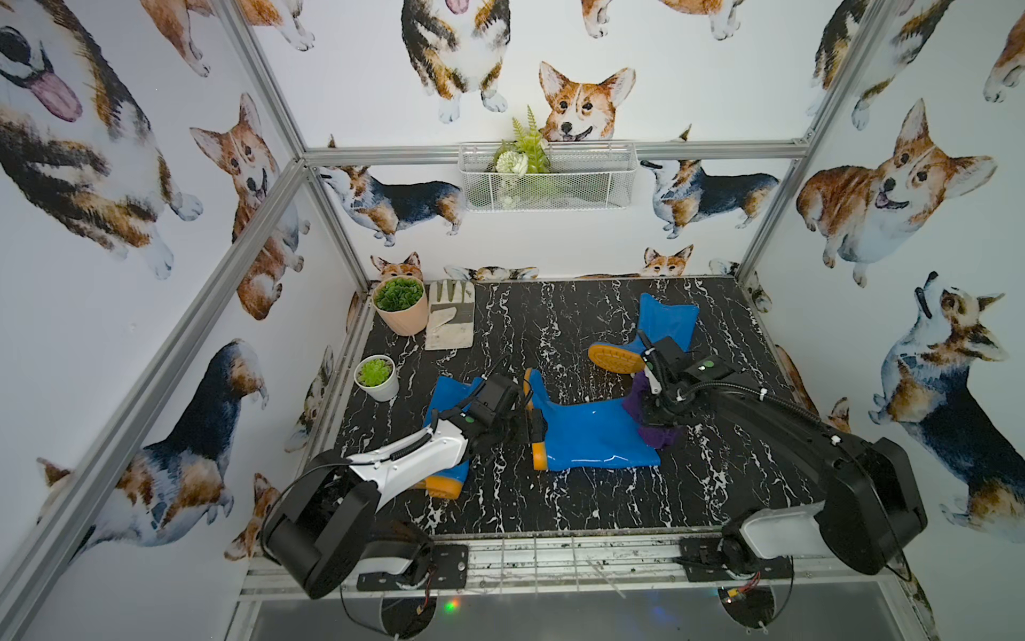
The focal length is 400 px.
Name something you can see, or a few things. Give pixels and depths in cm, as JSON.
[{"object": "fern with white flower", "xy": [522, 165], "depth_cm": 82.9}, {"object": "pink ribbed plant pot", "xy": [400, 302], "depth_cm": 104.3}, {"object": "green plant in pink pot", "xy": [396, 294], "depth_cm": 104.2}, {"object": "small white plant pot", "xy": [376, 375], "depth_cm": 91.5}, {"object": "green moss in white pot", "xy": [372, 373], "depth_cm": 91.0}]
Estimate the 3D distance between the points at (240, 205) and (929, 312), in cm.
126.4
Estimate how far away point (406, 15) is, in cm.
75.5
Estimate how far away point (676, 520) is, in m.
0.809
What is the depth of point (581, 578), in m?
0.743
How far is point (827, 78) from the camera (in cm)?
85.0
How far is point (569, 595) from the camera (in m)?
0.750
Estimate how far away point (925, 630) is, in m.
0.694
